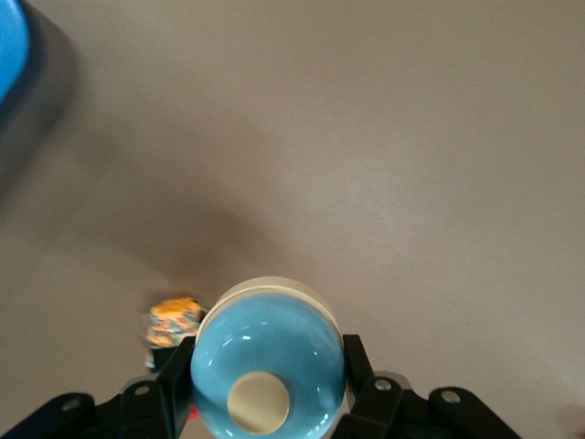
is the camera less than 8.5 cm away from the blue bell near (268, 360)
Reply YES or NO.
NO

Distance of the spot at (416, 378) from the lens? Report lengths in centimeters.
About 28.4 cm.

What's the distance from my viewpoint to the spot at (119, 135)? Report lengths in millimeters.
It's about 231 mm away.

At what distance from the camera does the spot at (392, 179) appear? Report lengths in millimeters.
Roughly 253 mm from the viewpoint.

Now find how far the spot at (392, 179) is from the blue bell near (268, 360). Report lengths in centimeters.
approx 17.4 cm

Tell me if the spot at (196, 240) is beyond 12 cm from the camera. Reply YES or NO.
YES

